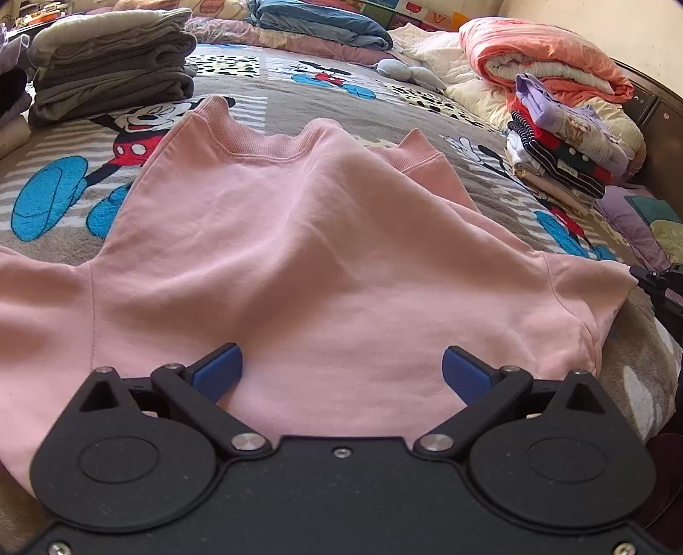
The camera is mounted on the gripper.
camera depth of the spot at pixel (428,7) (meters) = 1.24
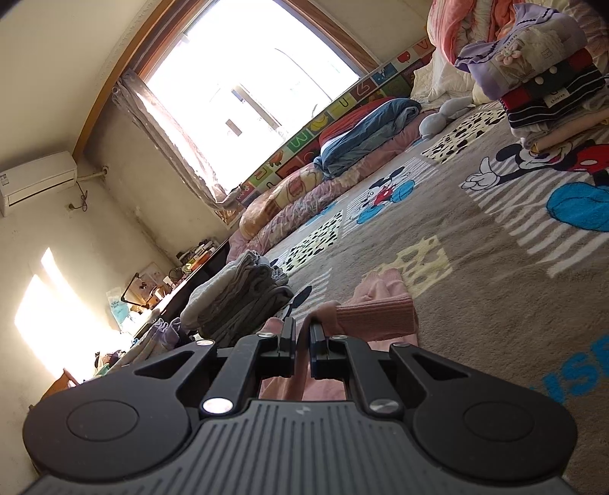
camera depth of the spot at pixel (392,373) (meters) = 0.08
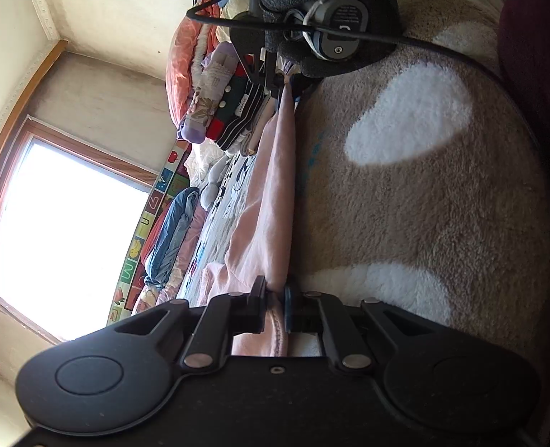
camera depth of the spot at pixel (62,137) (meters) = 1.52
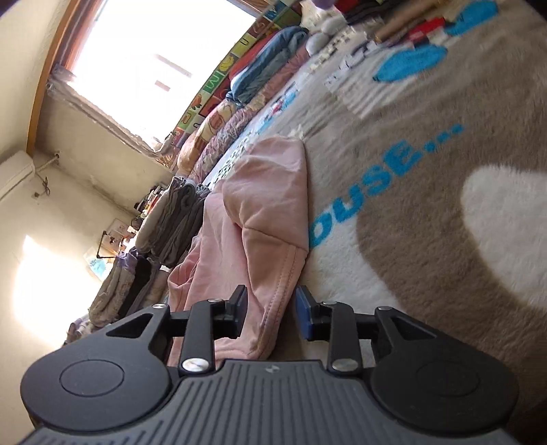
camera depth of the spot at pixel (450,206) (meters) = 0.11
